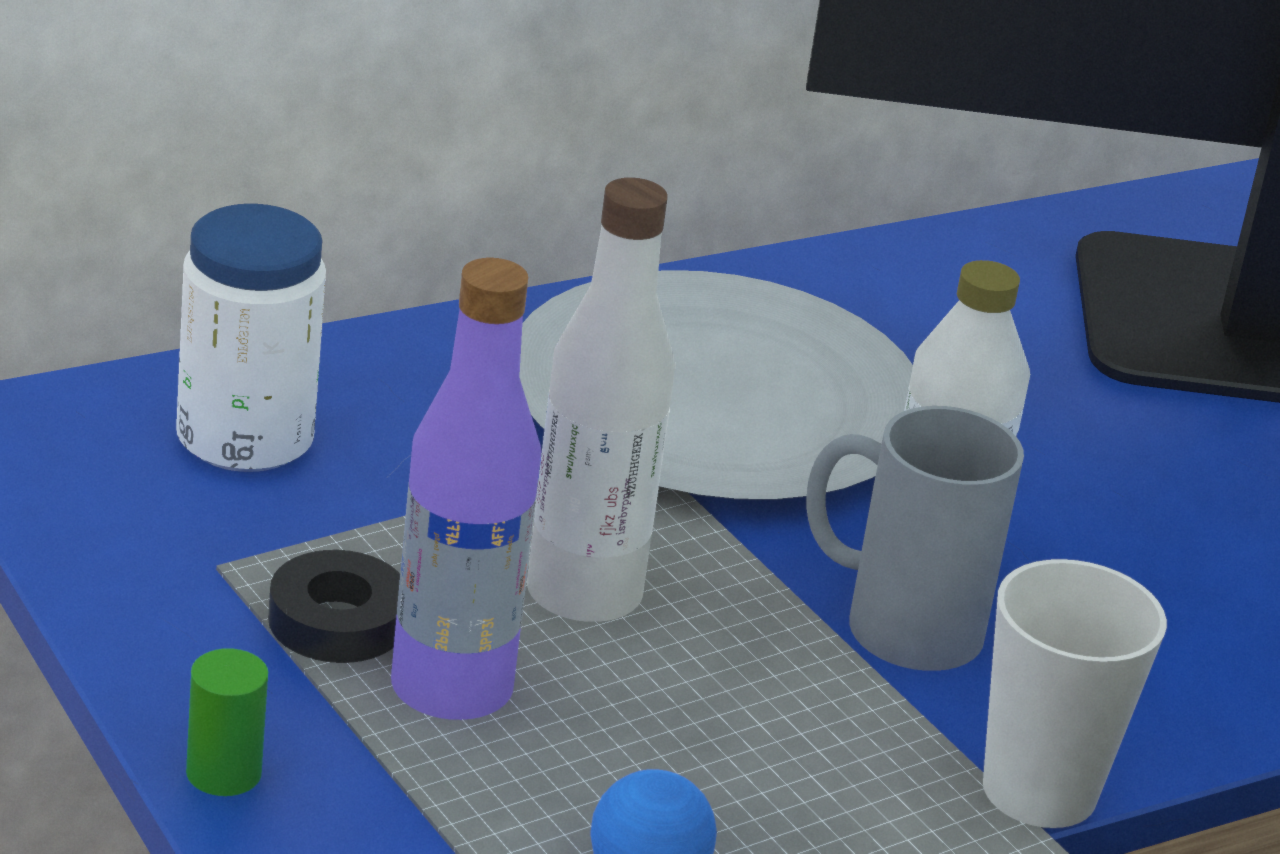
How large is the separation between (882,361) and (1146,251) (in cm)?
24.6

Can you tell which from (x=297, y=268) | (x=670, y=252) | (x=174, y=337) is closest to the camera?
(x=297, y=268)

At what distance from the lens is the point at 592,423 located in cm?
157.8

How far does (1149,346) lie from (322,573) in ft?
1.85

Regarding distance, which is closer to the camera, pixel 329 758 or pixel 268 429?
pixel 329 758

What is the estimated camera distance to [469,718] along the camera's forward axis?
1.56 metres

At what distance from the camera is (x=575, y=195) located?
7.129 feet

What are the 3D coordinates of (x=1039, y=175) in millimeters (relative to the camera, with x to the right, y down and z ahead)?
(292, -184, 2376)

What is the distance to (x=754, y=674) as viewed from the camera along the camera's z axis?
1.62 m

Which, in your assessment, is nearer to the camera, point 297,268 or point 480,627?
point 480,627

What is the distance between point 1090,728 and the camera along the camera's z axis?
150.6 cm

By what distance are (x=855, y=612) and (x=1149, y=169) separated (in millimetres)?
867

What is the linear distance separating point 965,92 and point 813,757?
490 mm

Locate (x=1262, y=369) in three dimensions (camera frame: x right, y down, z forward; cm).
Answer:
(36.6, -3.4, 191.4)

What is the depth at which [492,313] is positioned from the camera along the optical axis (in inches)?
57.34

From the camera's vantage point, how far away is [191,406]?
1.71 m

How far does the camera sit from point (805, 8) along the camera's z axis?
2183 millimetres
